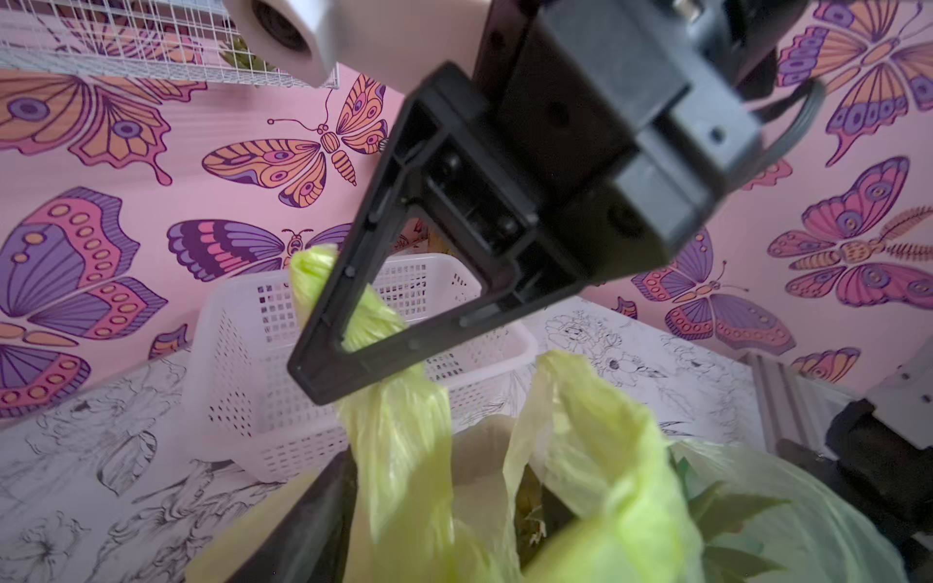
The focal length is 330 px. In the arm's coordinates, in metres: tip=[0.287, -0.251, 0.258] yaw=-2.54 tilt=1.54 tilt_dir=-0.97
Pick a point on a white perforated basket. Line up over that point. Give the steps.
White perforated basket: pixel (254, 421)
Going straight down, the gripper lands at: (451, 470)
Gap right in the image ≈ -0.208 m
Gap up in the image ≈ 0.204 m
Image right, in the arm's axes = (cos(yaw), sin(yaw)) = (cos(-2.54), sin(-2.54)) = (-0.824, -0.566)
Image up, in the arm's axes = (-sin(yaw), cos(yaw)) = (0.566, -0.824)
Move = gap right * image right + gap up * image up = -0.208 * (-0.824, -0.566) + 0.204 * (0.566, -0.824) = (0.287, -0.050) m
Target = tip + move = (0.287, -0.251) + (0.287, -0.050) = (0.574, -0.301) m
Distance to move = sqrt(0.287^2 + (-0.050)^2) = 0.291 m
Lined up before the move (within 0.02 m)? 0.291 >= 0.02, so no
